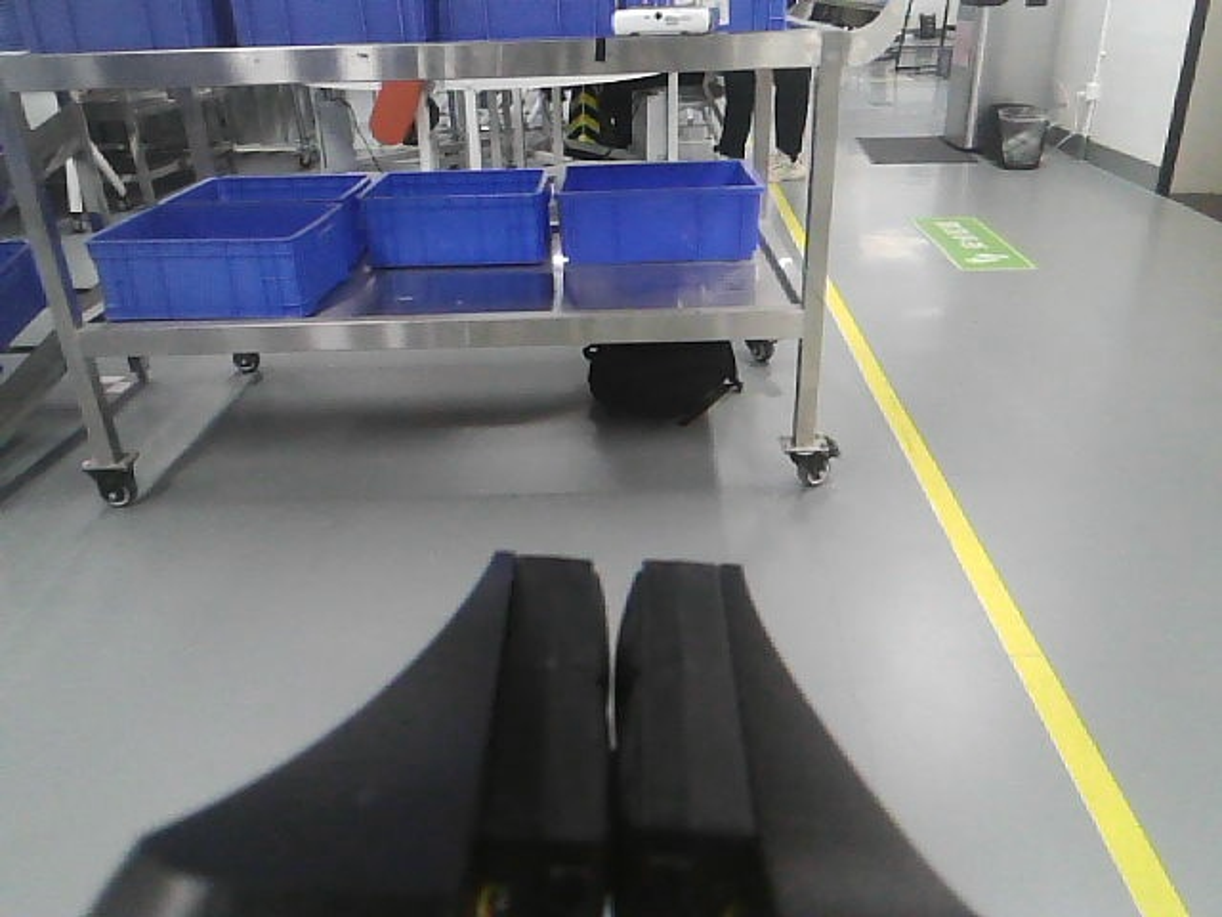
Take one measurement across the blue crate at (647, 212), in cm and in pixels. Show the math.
True size ≈ 42.2 cm
Edges: (562, 214), (759, 210)
Size in pixels = √((759 − 562)² + (214 − 210)²) = 197 px
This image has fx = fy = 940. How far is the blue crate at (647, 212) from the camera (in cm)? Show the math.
Depth = focal length × true size / size in pixels = 940 × 42.2 / 197 = 201.4 cm
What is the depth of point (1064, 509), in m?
1.838
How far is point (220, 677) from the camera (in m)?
1.439
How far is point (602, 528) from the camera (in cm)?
179.0
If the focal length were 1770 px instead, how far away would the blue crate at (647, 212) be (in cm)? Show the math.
Depth = focal length × true size / size in pixels = 1770 × 42.2 / 197 = 379.2 cm
